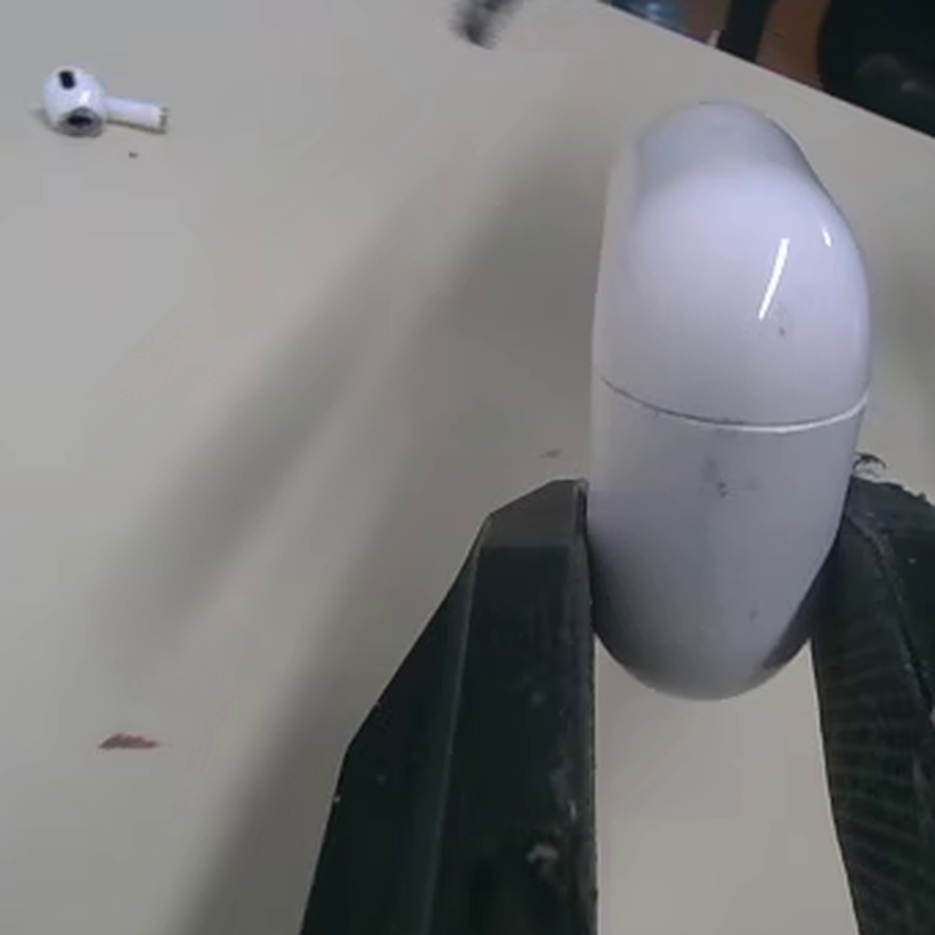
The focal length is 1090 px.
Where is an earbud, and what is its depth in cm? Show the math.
Pixel: (78, 108)
Edges: (45, 102), (146, 102)
Size in the image = 146 − 45 = 101 px
Physical size ≈ 2.7 cm
Distance = focal length × physical size / size in the image = 1090 × 2.7 / 101 = 29.1 cm
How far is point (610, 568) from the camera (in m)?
0.082
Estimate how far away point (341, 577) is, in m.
0.191
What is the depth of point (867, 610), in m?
0.074
